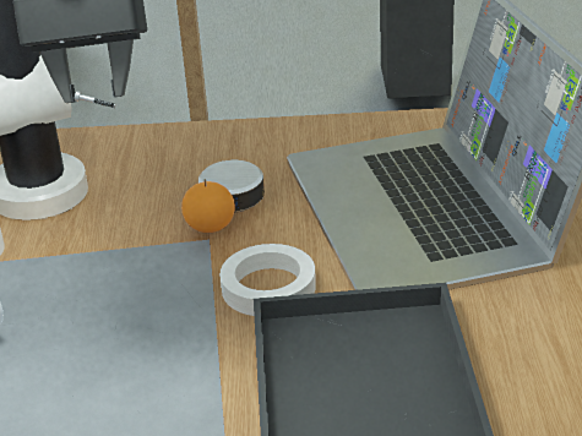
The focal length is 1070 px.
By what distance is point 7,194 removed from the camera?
139.4 cm

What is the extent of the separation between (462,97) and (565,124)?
0.267m

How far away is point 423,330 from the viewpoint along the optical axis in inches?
45.90

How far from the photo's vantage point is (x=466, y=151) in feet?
4.789

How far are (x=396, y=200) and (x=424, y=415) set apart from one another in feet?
1.265

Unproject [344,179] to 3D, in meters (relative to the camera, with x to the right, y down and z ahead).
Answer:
(0.072, -0.051, 1.424)

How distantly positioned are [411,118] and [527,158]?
1.021ft

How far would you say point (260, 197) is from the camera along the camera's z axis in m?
1.402

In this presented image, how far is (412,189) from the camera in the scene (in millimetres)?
1393

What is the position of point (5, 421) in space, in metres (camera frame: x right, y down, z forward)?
(-0.286, 0.205, 1.084)

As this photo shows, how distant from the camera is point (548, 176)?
4.126ft

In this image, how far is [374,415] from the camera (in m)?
1.059

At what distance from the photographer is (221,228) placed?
1.337m

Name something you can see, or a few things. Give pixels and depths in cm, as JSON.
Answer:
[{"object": "tray", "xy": [368, 397], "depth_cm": 108.1}, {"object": "can", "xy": [238, 181], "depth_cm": 138.9}, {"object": "laptop", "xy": [469, 168], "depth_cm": 143.1}]

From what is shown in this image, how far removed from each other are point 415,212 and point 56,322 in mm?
458
